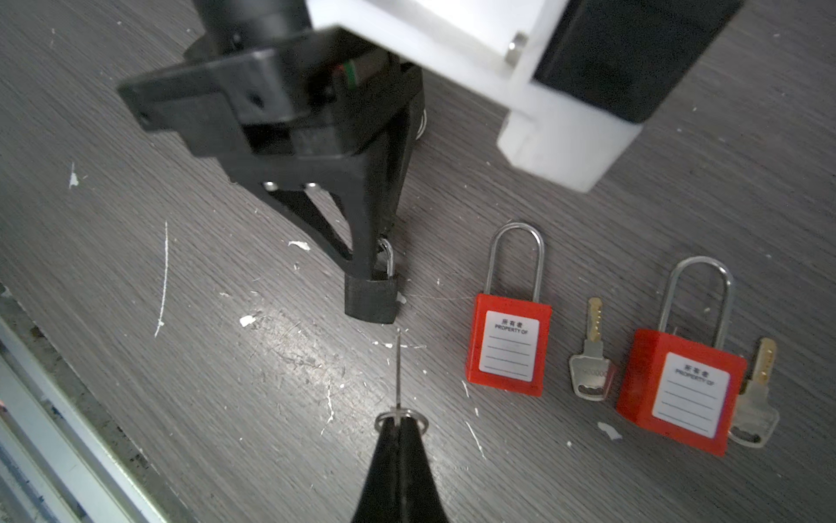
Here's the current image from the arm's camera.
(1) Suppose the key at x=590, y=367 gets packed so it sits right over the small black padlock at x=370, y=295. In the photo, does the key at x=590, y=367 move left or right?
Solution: Left
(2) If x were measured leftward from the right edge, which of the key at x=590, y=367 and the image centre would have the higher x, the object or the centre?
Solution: The centre
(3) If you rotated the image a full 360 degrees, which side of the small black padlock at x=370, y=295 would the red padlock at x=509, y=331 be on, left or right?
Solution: Right
